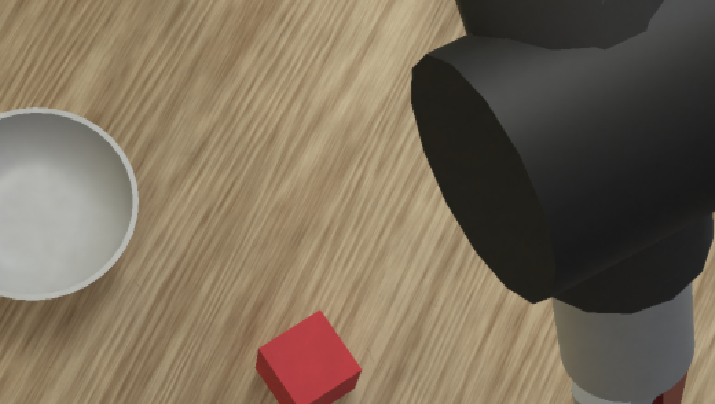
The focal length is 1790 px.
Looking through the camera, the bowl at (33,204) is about 95.2 cm away.
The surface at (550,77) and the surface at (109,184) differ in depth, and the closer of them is the surface at (550,77).
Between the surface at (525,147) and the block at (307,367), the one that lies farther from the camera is the block at (307,367).
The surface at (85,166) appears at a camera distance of 95.7 cm.
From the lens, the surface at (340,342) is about 90.6 cm away.
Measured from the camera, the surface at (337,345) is 90.6 cm away.
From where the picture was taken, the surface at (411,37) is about 101.2 cm away.
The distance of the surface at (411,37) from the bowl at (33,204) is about 23.1 cm.
